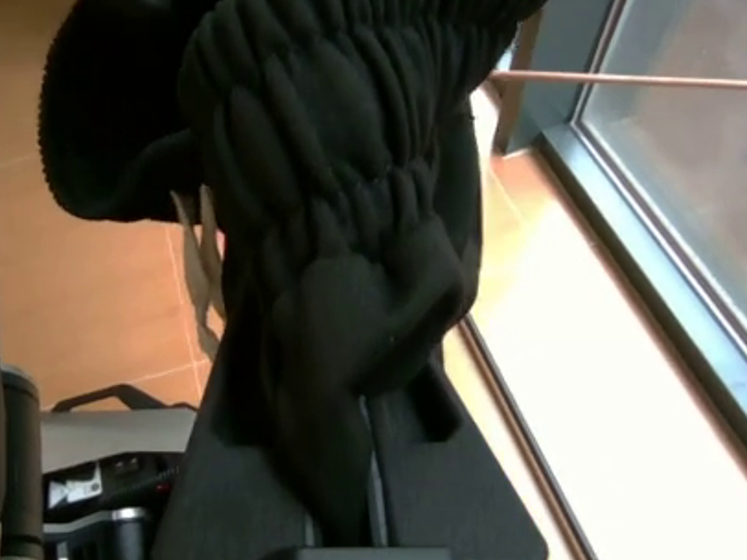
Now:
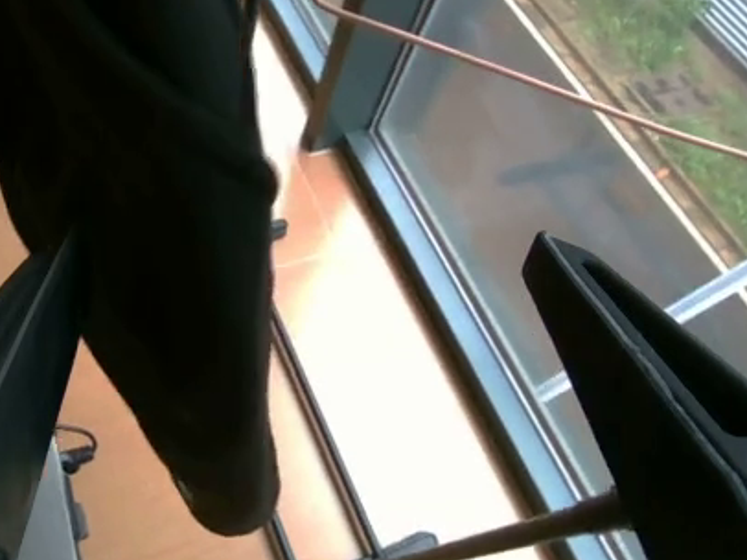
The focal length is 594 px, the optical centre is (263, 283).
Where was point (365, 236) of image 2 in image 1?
[573, 238]
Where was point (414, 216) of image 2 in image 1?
[633, 211]
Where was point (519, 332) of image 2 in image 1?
out of view
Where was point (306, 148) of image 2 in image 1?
[499, 152]
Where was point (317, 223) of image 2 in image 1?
[516, 230]
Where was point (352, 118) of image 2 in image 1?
[549, 113]
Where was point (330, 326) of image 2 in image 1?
[537, 339]
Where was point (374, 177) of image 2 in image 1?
[580, 174]
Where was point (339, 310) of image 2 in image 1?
[547, 321]
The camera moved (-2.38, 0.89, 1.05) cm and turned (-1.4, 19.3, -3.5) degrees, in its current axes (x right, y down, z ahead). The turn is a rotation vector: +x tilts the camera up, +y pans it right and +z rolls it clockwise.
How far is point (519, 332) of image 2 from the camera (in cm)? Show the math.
In image 1: out of view, so can't triangulate
Estimated depth ~ 138.8 cm
